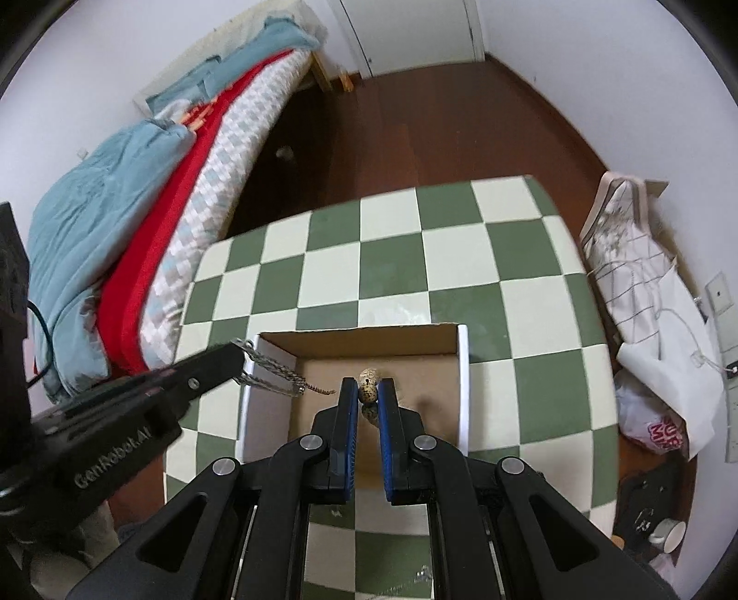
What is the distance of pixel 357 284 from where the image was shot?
0.32 metres

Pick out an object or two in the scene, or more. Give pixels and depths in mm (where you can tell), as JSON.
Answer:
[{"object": "open white cardboard box", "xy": [462, 369], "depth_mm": 183}, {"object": "chain", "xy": [280, 368]}, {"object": "tan wooden bead bracelet", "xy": [369, 385]}, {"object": "bed", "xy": [152, 184], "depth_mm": 540}, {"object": "green-and-cream checkered table", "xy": [397, 259], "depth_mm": 320}]

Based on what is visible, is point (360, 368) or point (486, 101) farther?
point (486, 101)

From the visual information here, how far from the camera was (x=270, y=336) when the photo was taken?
25.0cm

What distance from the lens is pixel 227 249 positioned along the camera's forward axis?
1.413 ft

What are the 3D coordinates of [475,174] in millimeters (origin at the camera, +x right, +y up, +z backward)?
(405, 520, -916)

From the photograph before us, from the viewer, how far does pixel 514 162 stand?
892mm

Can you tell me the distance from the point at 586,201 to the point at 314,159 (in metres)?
1.22

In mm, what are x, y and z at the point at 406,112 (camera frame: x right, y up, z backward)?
(204, 1057, -1217)

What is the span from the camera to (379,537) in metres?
0.21

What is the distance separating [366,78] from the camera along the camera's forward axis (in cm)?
158.9

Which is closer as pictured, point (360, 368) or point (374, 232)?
point (360, 368)

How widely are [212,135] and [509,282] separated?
89.6 centimetres

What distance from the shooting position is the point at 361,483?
9.23 inches

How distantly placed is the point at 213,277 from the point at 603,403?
54.6cm

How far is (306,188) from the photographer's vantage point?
3.785 feet

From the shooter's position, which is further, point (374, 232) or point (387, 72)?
point (387, 72)

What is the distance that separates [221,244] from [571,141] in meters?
1.38
